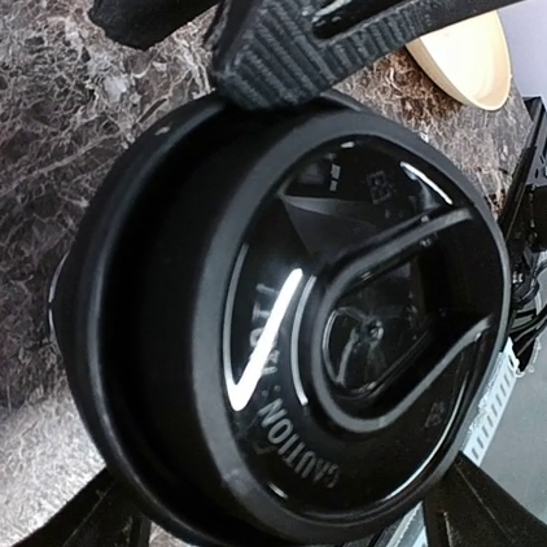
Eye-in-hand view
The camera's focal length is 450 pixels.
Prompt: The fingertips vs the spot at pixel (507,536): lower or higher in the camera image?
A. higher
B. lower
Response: A

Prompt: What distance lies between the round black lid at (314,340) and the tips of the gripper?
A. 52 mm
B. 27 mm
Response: A

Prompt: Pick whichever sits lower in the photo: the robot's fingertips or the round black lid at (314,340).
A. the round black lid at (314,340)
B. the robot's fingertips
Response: B

